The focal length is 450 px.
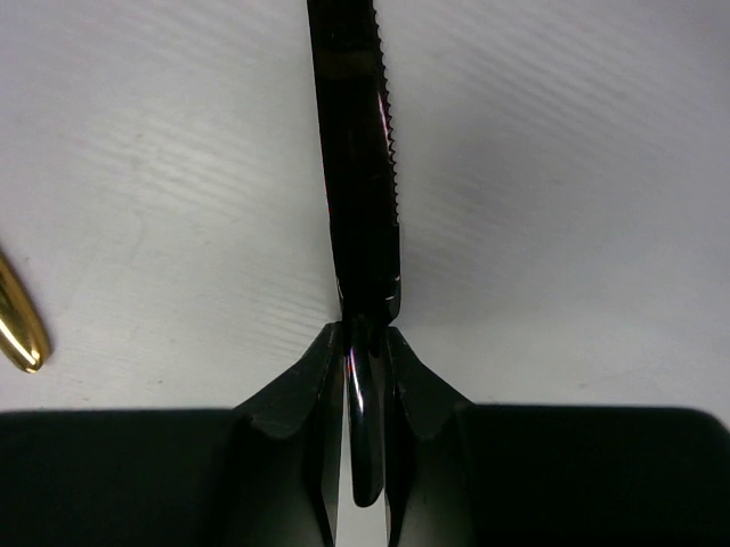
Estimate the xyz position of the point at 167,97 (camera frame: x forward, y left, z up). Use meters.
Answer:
(0.111, 0.048, 0.044)

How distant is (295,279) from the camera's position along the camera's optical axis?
0.14 m

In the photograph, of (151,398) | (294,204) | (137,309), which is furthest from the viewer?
(151,398)

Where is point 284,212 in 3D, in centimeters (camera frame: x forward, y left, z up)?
(13.0, 2.2, 1.7)

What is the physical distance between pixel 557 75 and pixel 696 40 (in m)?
0.03

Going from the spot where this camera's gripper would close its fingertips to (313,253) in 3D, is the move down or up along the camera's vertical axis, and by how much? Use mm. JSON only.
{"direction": "up", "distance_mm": 26}

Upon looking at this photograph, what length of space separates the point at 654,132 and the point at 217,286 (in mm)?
134

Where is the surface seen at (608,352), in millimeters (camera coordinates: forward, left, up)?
(164, -91, -30)

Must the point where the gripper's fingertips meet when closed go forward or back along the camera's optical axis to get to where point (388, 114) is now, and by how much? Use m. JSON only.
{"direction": "back", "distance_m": 0.037}

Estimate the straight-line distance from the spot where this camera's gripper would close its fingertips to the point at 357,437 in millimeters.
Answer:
35

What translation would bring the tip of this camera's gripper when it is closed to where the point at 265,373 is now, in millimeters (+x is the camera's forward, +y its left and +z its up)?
(18, 36, -17)

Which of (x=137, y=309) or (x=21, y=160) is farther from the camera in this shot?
(x=137, y=309)

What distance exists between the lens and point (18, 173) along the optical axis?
122 mm

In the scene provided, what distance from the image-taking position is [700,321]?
157 mm

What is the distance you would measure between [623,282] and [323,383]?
110 mm

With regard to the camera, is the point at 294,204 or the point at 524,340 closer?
the point at 294,204

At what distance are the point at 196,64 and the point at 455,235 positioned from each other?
83mm

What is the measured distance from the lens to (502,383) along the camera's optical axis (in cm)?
17.3

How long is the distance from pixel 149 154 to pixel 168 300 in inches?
1.96

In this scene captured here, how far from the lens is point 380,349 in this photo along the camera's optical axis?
14.1cm

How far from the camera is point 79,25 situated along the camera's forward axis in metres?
0.10

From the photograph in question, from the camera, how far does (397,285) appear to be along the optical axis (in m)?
0.14

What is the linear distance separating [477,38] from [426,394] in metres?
0.08

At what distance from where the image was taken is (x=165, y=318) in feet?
0.50

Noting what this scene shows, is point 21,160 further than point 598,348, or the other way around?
point 598,348

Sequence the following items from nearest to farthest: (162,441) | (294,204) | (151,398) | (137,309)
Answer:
(162,441)
(294,204)
(137,309)
(151,398)

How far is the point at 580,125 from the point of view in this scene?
11.7cm
